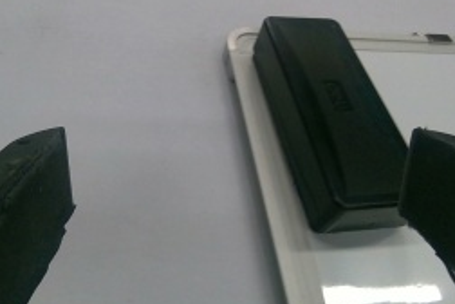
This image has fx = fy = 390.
Prompt: I'd like the distance from the camera to the whiteboard near (365, 277). Use m. A rough figure will do. Leave out the unit.
Response: 0.18

Prompt: How much jaw opening does the black board eraser near (342, 143) require (m)? A rough figure will do. Leave out the unit.
Response: 0.05

Prompt: Checking: how far is the black board eraser near (342, 143) from my camera right now (m)? A rough figure will do. Leave out the unit.
Response: 0.18

Prompt: how far between the black board eraser near (342, 143) and the whiteboard near (365, 277)
Use m. A rough figure will do. Leave out the unit.
Response: 0.06

